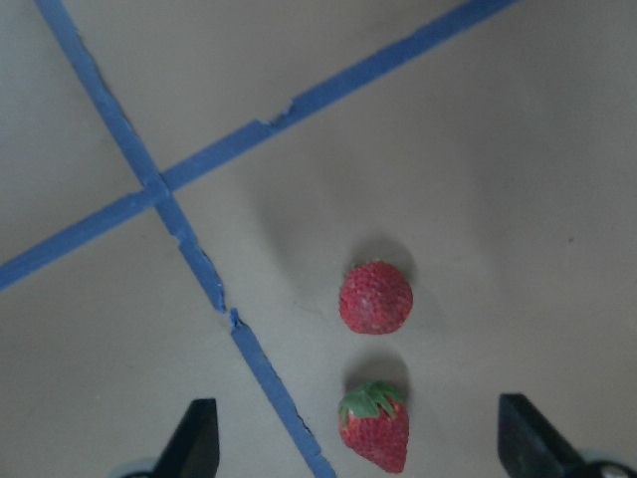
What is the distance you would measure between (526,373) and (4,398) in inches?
9.85

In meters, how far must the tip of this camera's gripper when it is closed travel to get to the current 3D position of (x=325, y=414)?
0.068

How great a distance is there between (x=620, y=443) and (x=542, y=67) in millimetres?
181

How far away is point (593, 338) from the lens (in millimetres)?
213

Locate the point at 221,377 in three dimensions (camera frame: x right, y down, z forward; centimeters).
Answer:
(-4.7, 6.5, 21.9)

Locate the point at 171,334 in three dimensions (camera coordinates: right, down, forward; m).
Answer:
(-0.069, 0.044, 0.216)

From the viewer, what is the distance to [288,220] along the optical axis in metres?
0.206

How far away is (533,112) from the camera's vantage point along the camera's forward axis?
196mm

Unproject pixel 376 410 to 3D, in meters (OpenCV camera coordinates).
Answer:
(0.024, 0.072, 0.195)

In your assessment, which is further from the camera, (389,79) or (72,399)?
(72,399)

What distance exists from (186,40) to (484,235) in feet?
0.504

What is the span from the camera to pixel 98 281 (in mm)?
212

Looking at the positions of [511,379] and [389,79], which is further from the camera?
[511,379]

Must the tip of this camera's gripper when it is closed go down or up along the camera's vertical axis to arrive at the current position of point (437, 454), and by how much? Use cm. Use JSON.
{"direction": "down", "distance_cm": 4.6}

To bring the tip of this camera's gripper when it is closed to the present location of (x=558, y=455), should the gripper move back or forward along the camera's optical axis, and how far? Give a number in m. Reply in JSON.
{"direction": "back", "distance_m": 0.050}

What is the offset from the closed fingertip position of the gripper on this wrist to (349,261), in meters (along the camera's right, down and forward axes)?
(0.001, -0.048, 0.049)

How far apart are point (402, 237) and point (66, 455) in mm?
196

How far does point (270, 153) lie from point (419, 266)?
83 mm

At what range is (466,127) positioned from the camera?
0.650 ft

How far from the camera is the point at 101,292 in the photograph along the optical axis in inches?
8.38

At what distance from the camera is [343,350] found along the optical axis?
0.217 meters

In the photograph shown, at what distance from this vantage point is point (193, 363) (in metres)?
0.218

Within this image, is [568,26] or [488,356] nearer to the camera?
[568,26]

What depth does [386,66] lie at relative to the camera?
0.638 feet

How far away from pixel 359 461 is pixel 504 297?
10.6cm
